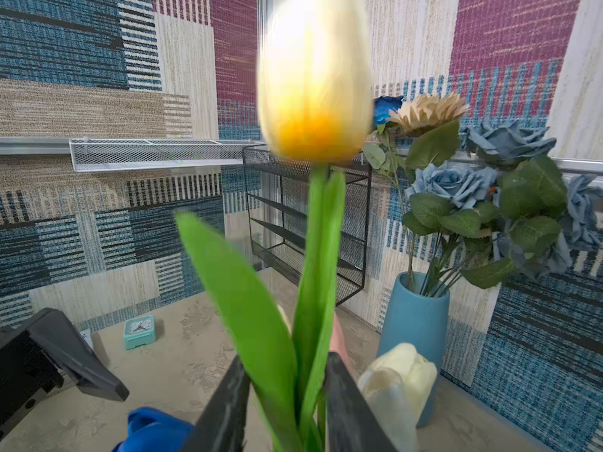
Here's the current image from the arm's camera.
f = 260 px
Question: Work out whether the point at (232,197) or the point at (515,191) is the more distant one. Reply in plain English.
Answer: My answer is the point at (232,197).

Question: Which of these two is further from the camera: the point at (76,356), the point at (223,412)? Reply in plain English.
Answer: The point at (76,356) is farther.

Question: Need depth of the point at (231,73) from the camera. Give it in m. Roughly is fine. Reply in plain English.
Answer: Estimated at 0.70 m.

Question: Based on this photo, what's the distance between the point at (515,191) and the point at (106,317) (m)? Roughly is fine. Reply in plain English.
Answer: I'd say 0.85 m.

